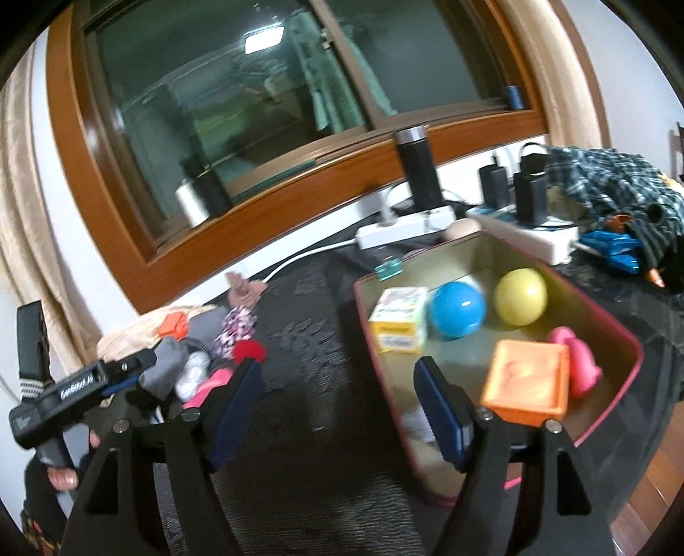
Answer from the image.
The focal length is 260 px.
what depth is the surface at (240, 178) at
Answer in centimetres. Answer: 62.1 centimetres.
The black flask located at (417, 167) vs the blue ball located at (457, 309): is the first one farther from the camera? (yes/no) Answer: Yes.
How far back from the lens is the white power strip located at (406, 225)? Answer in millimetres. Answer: 452 millimetres.
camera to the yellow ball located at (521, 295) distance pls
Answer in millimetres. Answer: 191 millimetres.
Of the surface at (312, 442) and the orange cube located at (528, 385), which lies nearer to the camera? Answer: The orange cube located at (528, 385).
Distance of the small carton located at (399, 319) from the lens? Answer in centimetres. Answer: 23.1 centimetres.
